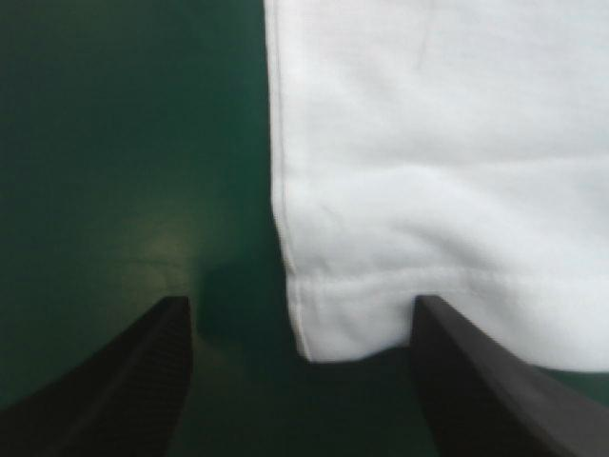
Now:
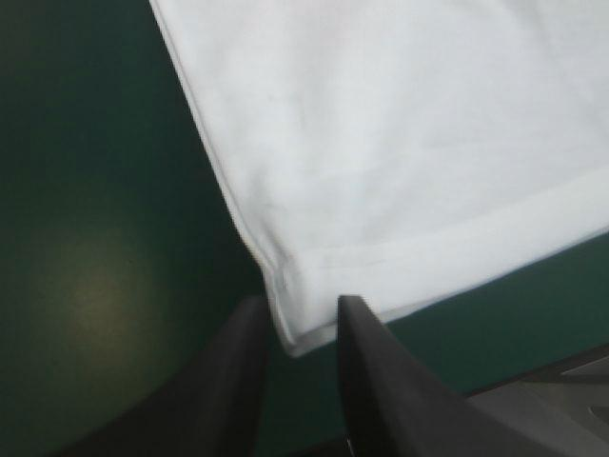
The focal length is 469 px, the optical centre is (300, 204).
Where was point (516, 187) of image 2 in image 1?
out of view
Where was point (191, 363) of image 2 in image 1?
on the gripper
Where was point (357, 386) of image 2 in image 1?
on the gripper
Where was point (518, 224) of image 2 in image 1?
out of view
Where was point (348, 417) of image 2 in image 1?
on the gripper
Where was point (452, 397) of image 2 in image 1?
on the gripper
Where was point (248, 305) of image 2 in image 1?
on the gripper
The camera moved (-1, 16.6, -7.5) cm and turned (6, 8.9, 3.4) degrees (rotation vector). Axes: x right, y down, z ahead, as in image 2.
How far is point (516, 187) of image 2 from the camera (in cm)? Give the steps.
Match in image 1: out of view, so can't triangulate
Depth ≈ 18.4 cm
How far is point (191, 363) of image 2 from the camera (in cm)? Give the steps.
Match in image 1: it moves with the camera, so can't triangulate
Depth ≈ 8.4 cm
